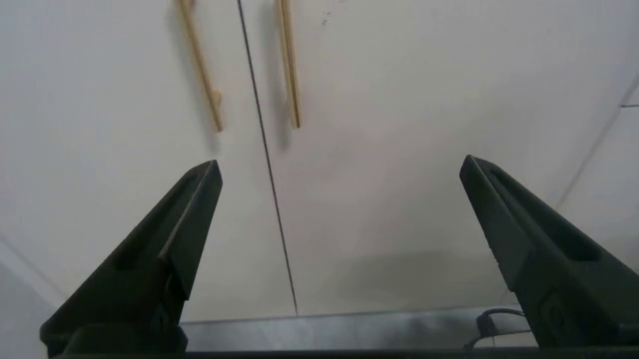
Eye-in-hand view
### So how far away from us is the spot at pixel (537, 38) in this picture? Round it.
29 centimeters

### How far away does the spot at pixel (472, 138) sit from the point where this was shot? Round it.
36 centimeters

### Which one is more in the foreground, the spot at pixel (385, 133) or the spot at pixel (454, 305)?
The spot at pixel (385, 133)

### Is the spot at pixel (360, 221) less than 90 centimeters from the camera?
Yes

### Tell me the distance between the camera and the spot at pixel (115, 127). Round it.
31 centimeters

